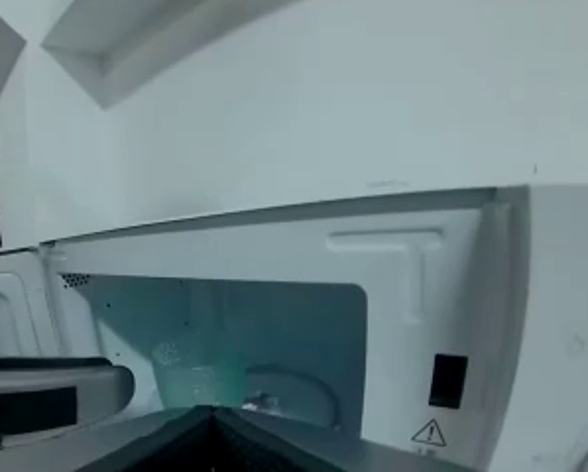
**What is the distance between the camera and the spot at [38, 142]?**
17.7 inches

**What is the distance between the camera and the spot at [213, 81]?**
17.9 inches

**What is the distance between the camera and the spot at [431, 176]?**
13.8 inches

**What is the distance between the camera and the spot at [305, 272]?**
4.7 inches

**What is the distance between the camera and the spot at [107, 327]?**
10.8 inches

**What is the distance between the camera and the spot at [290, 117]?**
16.2 inches

